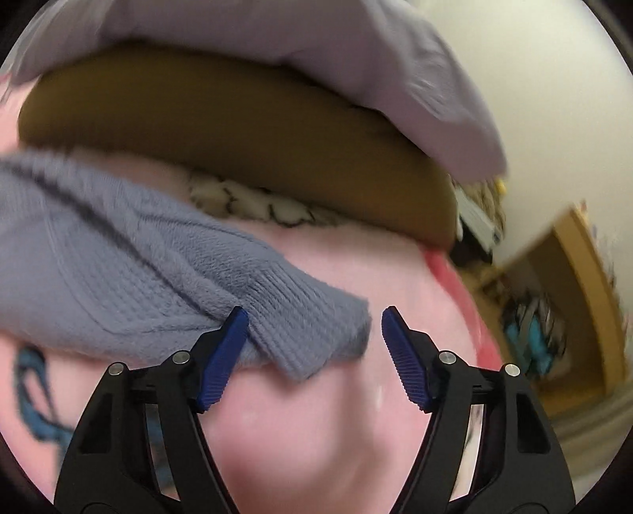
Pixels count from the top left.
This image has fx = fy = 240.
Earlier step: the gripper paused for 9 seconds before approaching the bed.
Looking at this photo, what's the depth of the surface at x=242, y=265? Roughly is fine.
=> 12 centimeters
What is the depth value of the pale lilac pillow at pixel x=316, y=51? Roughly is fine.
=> 11 centimeters
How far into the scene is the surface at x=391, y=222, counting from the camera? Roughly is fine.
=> 22 centimeters
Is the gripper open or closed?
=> Open
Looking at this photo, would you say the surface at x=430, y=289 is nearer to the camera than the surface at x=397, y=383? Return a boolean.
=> False
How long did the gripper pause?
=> The gripper paused for 9 seconds.
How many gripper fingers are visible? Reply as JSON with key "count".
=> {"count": 2}
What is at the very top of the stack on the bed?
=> A pale lilac pillow
